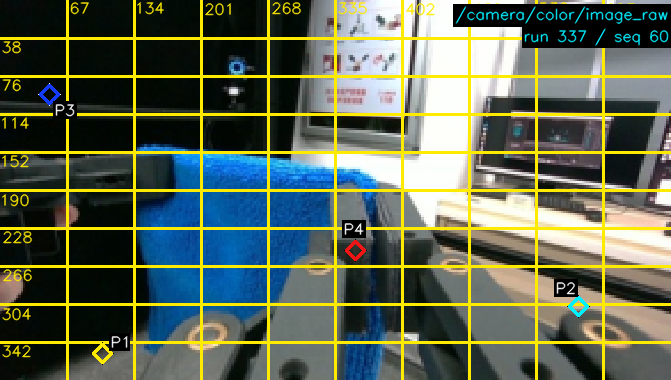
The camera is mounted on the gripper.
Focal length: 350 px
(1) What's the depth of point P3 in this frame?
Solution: 1000 millimetres
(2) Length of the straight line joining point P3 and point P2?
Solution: 1794 millimetres
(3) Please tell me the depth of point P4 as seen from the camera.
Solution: 77 millimetres
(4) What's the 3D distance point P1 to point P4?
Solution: 1797 millimetres
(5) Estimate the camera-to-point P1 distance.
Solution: 1426 millimetres
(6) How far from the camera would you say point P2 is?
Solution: 1149 millimetres
